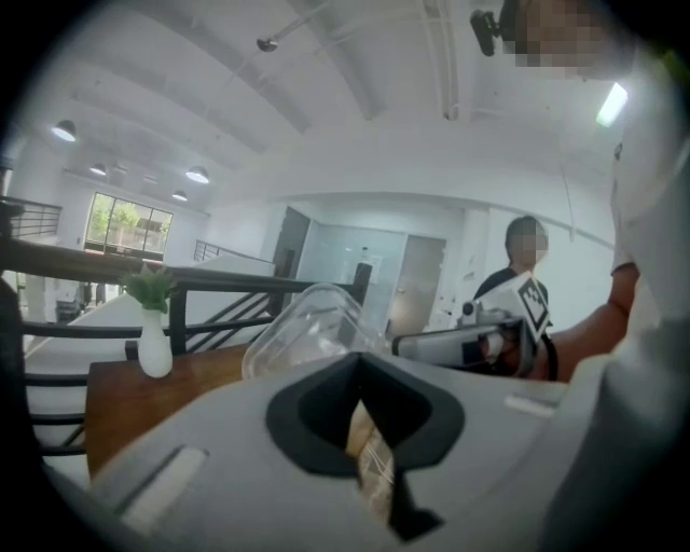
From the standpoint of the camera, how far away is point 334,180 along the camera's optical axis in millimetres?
2275

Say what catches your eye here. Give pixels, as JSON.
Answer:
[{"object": "container", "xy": [314, 330]}]

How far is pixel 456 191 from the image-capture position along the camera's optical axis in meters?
1.541

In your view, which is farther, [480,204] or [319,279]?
[319,279]

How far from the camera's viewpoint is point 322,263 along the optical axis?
4665 millimetres

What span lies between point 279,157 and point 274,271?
260.0cm

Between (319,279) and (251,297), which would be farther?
(319,279)

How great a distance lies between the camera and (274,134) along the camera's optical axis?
112.42 inches

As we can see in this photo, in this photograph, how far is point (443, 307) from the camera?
2.772 metres

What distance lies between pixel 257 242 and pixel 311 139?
245.3 centimetres

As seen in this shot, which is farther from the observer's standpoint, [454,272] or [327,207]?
[327,207]

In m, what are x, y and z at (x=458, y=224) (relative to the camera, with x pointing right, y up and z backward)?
(2.439, 1.110, -3.248)

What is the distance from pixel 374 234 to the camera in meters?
4.145

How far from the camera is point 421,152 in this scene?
1758 mm

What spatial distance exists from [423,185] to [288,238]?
328.1cm

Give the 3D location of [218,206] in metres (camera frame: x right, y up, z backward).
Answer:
(-4.403, 2.218, -4.283)

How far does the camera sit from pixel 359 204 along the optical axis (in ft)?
13.433

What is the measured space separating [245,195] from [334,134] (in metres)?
2.655
